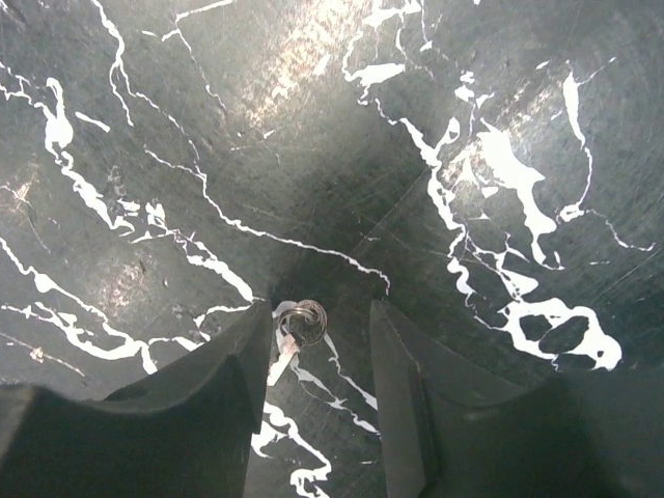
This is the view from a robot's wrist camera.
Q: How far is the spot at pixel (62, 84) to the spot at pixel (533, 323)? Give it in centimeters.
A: 17
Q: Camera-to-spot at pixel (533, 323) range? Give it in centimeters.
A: 15
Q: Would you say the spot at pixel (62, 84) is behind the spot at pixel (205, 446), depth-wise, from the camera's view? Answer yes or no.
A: yes
